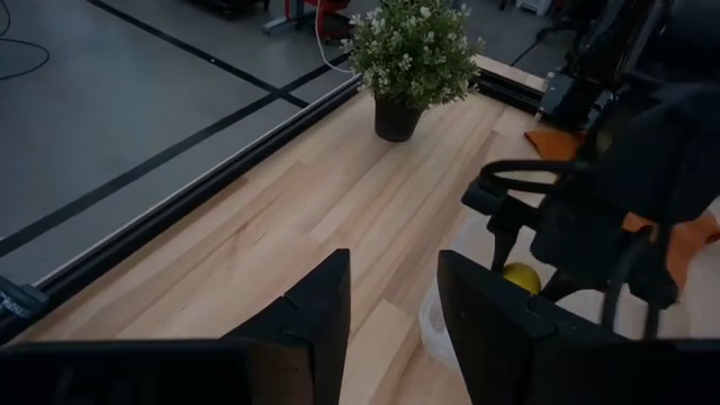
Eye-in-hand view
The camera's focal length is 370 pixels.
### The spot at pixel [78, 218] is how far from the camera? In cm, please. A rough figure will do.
~147cm

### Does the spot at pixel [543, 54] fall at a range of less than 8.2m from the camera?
yes

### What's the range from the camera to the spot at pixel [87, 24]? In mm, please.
~2575mm

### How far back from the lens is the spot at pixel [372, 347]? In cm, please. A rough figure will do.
~37cm

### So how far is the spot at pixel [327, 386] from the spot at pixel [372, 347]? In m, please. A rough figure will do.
~0.31m

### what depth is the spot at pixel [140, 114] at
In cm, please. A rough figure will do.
~197cm

